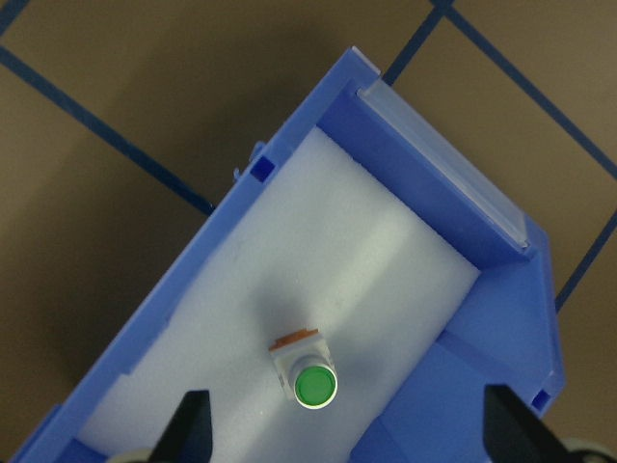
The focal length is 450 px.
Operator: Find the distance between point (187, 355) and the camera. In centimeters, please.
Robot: 33.0cm.
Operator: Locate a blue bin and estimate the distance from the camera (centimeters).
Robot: (424, 192), 32.6cm
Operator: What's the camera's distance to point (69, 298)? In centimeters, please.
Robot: 32.7cm.
